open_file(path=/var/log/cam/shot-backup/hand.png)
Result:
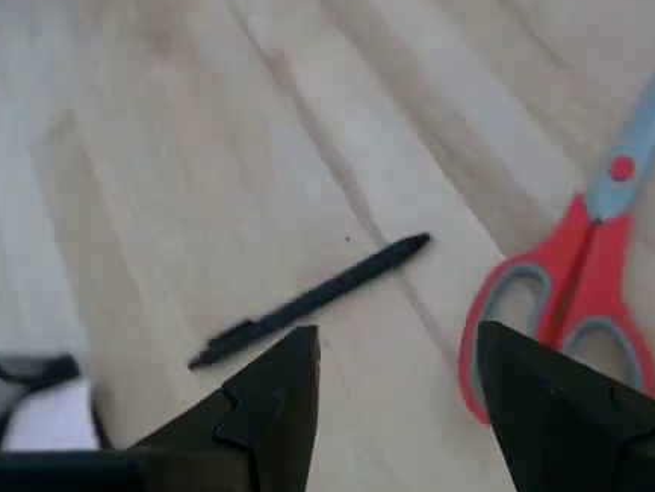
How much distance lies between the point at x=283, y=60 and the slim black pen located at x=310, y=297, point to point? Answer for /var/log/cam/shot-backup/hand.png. Roughly 145 millimeters.
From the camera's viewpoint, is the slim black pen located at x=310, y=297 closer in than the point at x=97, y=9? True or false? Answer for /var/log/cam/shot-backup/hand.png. True.
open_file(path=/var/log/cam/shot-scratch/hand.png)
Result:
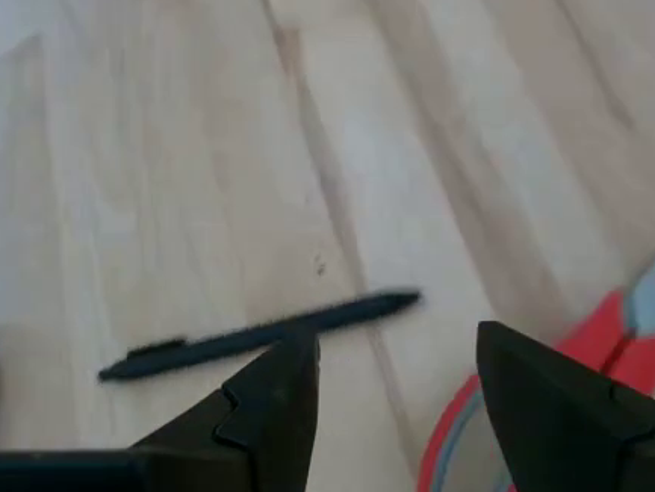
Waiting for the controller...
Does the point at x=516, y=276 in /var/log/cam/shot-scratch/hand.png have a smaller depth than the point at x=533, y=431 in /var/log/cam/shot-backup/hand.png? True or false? False.
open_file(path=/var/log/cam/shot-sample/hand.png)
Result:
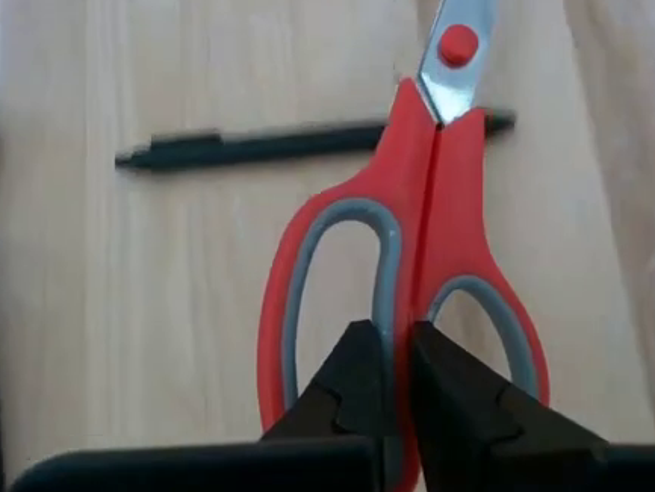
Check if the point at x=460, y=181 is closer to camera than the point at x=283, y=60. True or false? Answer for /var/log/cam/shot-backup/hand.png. True.
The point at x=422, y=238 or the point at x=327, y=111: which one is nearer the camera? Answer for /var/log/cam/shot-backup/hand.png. The point at x=422, y=238.
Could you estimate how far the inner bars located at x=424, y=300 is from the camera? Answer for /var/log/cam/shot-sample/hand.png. Roughly 110 millimeters.
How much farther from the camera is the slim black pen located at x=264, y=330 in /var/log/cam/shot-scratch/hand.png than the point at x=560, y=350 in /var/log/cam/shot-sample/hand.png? 59 millimeters.
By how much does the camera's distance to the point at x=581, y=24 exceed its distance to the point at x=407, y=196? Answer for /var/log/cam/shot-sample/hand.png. Roughly 42 millimeters.
